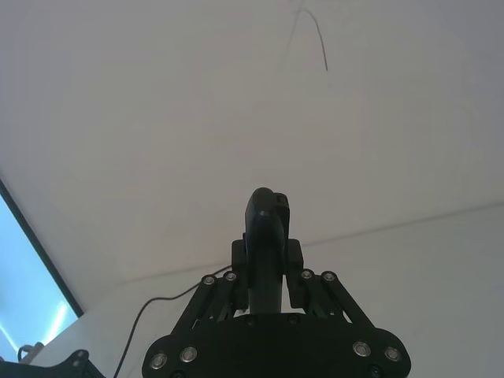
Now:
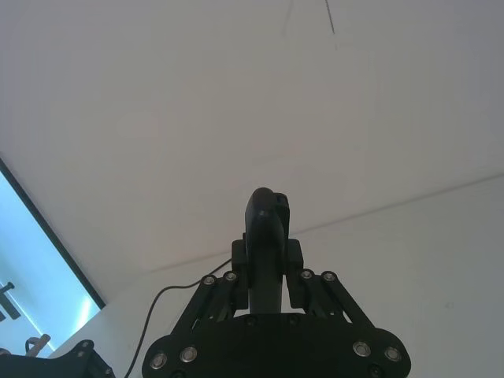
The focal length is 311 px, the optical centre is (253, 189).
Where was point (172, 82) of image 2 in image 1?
[169, 99]
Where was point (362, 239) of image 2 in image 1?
[343, 258]
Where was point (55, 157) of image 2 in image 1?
[45, 163]
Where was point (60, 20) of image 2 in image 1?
[63, 33]
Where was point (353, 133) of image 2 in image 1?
[338, 159]
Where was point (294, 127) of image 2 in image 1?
[284, 150]
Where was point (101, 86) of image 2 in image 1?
[100, 98]
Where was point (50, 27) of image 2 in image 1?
[53, 39]
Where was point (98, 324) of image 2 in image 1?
[78, 333]
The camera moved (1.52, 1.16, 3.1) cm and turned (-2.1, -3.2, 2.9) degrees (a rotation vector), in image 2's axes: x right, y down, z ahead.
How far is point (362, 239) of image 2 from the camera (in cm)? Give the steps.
In image 1: (343, 258)
Lens distortion: small
With the camera's turn undone = (343, 258) rotated by (2.1, 3.2, -2.9) degrees = (365, 242)
Parallax in x = 365 - 362 = 3 px, too small to triangulate
Estimated depth ≈ 51.4 cm
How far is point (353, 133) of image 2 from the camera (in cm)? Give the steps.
In image 1: (338, 159)
Lens distortion: small
With the camera's turn undone = (338, 159) rotated by (2.1, 3.2, -2.9) degrees = (355, 142)
Parallax in y = 142 - 133 = 9 px, too small to triangulate
Estimated depth ≈ 56.3 cm
